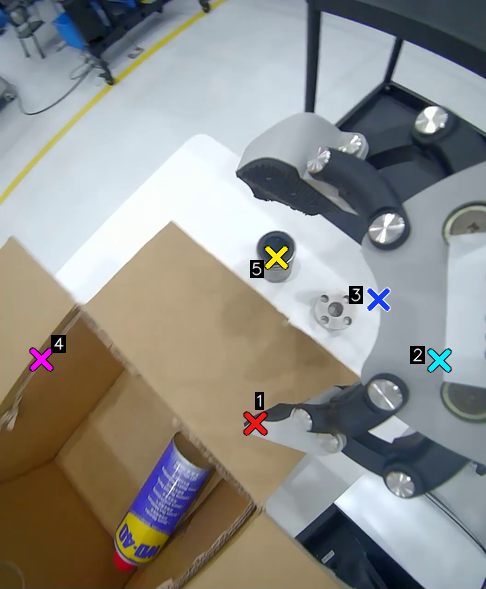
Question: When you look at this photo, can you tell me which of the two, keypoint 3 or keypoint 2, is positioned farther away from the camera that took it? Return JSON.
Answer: {"result": "keypoint 3"}

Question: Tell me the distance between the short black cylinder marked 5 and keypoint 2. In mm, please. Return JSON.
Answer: {"result_mm": 258}

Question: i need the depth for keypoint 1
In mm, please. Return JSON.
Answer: {"result_mm": 101}

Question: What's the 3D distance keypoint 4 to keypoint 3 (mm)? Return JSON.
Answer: {"result_mm": 421}

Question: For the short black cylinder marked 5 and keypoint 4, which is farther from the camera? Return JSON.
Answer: {"result": "short black cylinder marked 5"}

